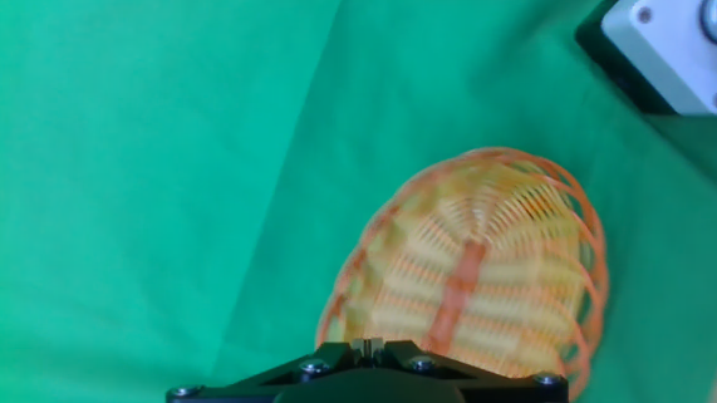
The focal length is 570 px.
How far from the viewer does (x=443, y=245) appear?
333 mm

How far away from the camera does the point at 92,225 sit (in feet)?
1.091

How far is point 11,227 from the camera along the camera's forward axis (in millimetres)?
330

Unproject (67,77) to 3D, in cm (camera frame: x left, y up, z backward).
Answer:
(16.1, 6.9, -32.0)

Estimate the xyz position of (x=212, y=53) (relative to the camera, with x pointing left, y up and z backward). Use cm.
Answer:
(8.2, 8.3, -32.2)

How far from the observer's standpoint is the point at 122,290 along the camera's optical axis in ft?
1.111

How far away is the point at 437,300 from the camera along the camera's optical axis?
1.115 ft

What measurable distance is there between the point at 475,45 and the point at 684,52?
0.357 ft

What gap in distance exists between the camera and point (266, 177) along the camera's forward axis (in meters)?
0.334

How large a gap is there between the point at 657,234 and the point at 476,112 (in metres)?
0.139

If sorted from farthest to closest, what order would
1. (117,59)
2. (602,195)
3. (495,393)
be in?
(602,195) → (117,59) → (495,393)

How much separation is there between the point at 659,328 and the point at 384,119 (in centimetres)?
22.1

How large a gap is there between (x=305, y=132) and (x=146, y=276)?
126mm

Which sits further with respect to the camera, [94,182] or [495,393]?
[94,182]

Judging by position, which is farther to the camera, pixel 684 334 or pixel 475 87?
pixel 684 334

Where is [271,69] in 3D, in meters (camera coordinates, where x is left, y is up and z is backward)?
(0.049, 0.075, -0.325)

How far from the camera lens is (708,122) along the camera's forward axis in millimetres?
342

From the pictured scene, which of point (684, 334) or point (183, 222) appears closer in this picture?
point (183, 222)

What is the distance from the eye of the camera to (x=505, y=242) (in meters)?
0.336

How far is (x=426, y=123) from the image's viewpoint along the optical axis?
1.094ft

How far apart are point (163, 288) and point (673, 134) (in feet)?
1.052

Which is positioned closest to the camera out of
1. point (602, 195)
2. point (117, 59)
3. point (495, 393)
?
point (495, 393)

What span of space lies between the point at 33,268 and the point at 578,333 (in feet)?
1.033
